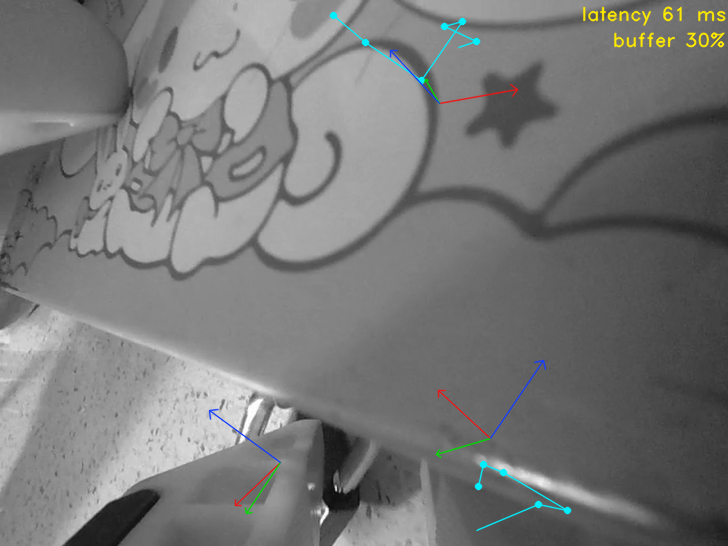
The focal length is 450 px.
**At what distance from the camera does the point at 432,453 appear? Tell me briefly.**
38 millimetres, roughly.

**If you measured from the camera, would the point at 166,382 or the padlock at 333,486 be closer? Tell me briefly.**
The nearer one is the padlock at 333,486.

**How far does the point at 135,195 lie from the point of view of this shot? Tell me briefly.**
It's 71 millimetres away.

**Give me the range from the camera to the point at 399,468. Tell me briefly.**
Its depth is about 109 millimetres.

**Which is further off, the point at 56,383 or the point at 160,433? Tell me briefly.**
Farther: the point at 56,383

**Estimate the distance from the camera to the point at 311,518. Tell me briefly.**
The depth is 76 millimetres.

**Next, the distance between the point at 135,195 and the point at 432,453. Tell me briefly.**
~60 millimetres

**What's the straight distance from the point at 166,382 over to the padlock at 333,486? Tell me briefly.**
About 110 millimetres, straight-line.

